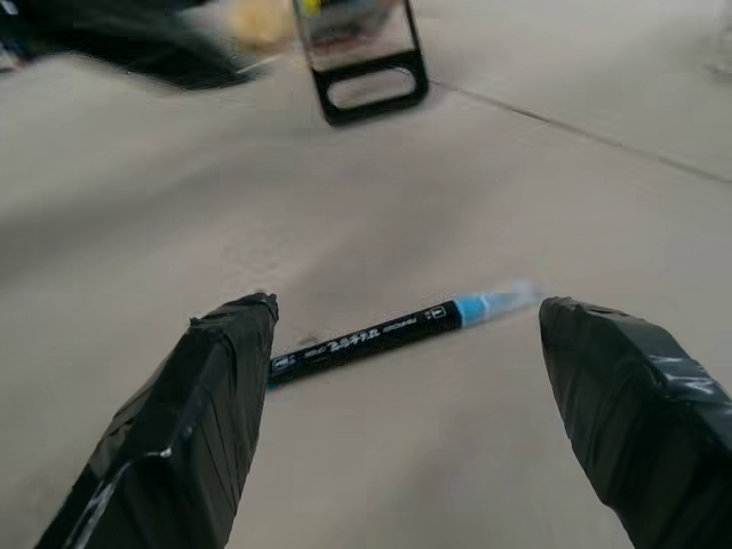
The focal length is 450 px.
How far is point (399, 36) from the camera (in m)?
0.30
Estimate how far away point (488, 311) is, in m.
0.18
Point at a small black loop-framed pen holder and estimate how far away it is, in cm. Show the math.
Pixel: (355, 39)
Opposite edges: (308, 64), (419, 40)
Span in pixels = sqrt((419 - 308)^2 + (64 - 40)^2) = 114 px
Real span: about 7.5 cm
Distance = focal length * real span / span in pixels = 450 * 7.5 / 114 = 29.6 cm
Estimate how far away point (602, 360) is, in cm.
7.4
